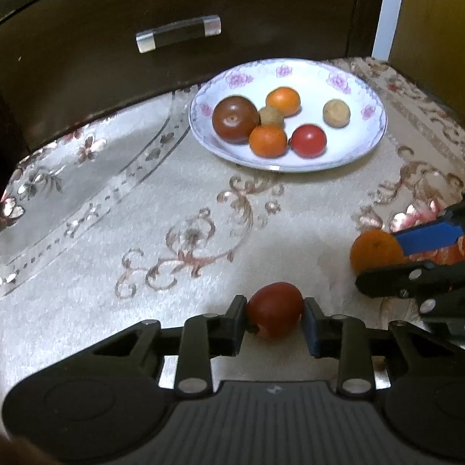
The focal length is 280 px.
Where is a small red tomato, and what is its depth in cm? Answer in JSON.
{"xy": [308, 141], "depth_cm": 21.2}
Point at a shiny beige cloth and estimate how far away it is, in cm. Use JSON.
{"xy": [120, 225], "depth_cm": 20.3}
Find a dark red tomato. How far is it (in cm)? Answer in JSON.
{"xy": [235, 117], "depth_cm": 21.2}
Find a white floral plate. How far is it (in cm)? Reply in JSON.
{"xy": [318, 83], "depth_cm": 27.7}
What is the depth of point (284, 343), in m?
0.163
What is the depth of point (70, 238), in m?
0.194
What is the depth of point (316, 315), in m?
0.120
